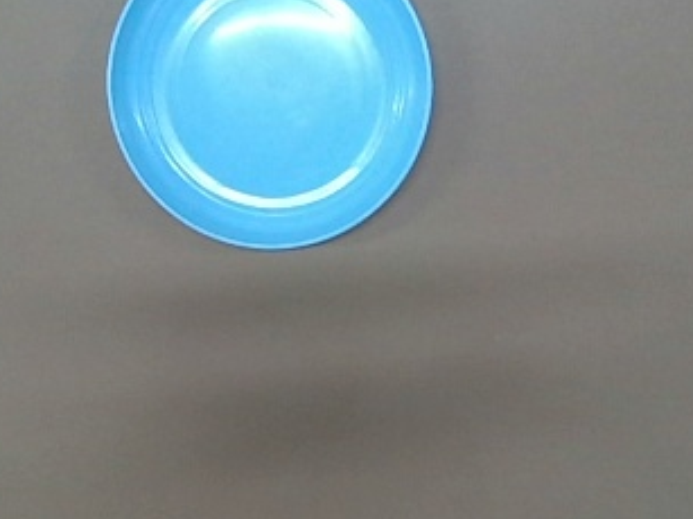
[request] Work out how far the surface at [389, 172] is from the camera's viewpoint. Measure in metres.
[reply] 0.541 metres.
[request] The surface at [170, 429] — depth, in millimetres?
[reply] 598 millimetres.
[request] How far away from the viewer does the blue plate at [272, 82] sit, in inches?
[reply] 21.4 inches.
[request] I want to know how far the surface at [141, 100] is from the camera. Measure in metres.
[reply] 0.537 metres.
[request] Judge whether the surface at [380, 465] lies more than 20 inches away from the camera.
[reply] Yep.
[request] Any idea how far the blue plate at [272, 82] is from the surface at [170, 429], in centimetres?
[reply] 24.5 centimetres.
